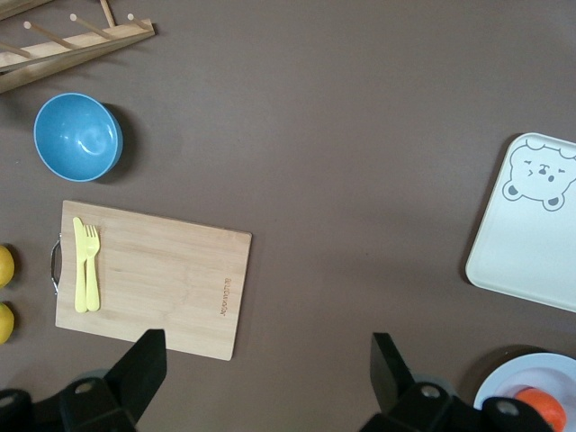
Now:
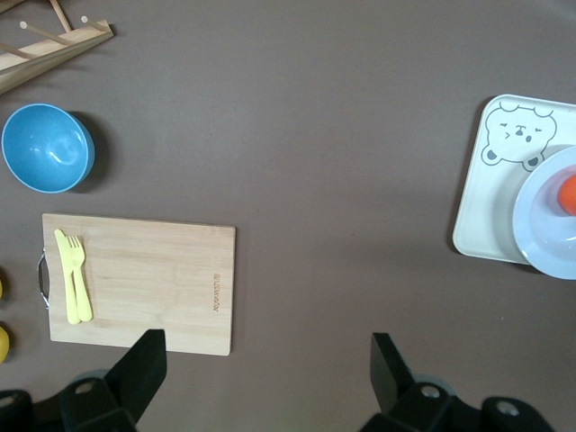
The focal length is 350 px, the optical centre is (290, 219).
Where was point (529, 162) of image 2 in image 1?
[549, 201]
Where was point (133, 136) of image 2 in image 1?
[162, 134]
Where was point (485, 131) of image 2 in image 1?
[509, 167]
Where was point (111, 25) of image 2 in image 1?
[154, 24]
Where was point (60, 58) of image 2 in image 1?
[100, 51]
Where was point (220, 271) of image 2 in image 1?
[232, 276]
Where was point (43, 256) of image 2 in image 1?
[58, 242]
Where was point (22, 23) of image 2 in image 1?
[72, 15]
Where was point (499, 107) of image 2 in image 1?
[525, 144]
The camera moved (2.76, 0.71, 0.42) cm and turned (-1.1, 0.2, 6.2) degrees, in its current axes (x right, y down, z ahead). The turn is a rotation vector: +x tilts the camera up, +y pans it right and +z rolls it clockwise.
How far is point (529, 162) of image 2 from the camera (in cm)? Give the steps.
In image 1: (549, 201)
Lens distortion: small
Without the rotation = (549, 201) rotated by (1.1, -0.2, -6.2) degrees = (544, 167)
Disparity in x = 544 − 529 = 15 px
Pixels from centre = 544 − 290 = 254 px
Depth = (focal length × move right − pixels from centre × move ahead) ÷ disparity = (350 × 2.76 − 254 × 0.42) ÷ 15 = (966 − 106.68) ÷ 15 = 859.32 ÷ 15 = 57.3 cm
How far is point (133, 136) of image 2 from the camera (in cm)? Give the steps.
In image 1: (162, 134)
Lens distortion: small
Without the rotation = (162, 134) rotated by (1.1, -0.2, -6.2) degrees = (151, 141)
Disparity in x = 151 − 133 = 18 px
Pixels from centre = 151 − 290 = -139 px
Depth = (focal length × move right − pixels from centre × move ahead) ÷ disparity = (350 × 2.76 − (-139) × 0.42) ÷ 18 = (966 − (-58.38)) ÷ 18 = 1024.38 ÷ 18 = 56.9 cm
